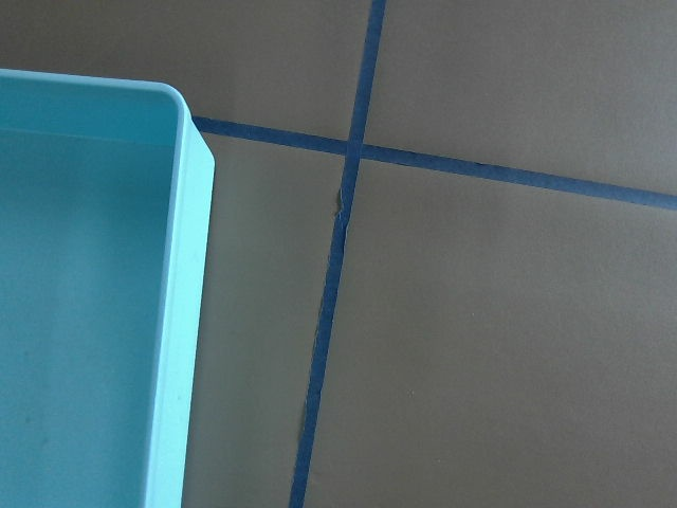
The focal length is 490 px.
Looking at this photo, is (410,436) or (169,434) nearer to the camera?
(169,434)

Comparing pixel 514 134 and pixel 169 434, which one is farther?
pixel 514 134

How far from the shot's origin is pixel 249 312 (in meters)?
0.341

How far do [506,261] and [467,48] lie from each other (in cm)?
15.3

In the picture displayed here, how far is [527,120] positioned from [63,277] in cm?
34.0

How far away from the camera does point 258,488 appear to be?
341 millimetres

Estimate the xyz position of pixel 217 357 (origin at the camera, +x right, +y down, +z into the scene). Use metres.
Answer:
(-0.085, 0.073, 0.341)

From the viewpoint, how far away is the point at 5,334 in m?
0.335

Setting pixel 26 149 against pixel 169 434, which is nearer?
pixel 169 434

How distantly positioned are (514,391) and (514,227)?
116 mm

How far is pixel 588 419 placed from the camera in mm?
346

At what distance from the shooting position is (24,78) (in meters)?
0.233

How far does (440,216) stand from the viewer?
0.344 m

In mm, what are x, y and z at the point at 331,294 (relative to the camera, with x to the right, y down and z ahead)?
(-6, 30, 342)

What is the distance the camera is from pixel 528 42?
0.345 meters

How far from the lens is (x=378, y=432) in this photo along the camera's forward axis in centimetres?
34.3

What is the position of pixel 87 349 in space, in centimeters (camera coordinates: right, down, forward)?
(-17.3, 6.7, 33.5)

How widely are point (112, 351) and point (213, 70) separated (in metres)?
0.207

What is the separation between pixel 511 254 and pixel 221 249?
20.3 cm

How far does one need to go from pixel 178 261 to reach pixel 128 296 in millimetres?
106

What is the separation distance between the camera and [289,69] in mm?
342
